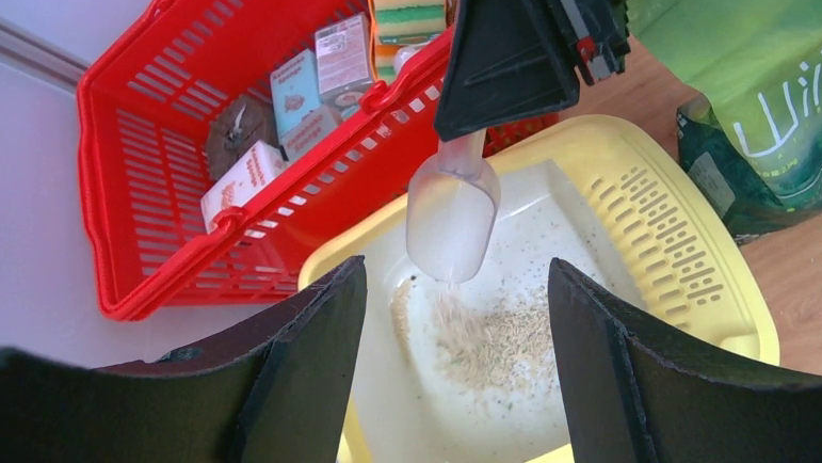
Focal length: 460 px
To approach the box at 258,166, should a gripper at the image's centre head right or left in the picture? left
Which side of the box at 258,166 would you tap to send it away from the middle of the picture, right or left? right
Which way, left or right, is the correct direction to pan the camera to centre the green bag at 773,26? right
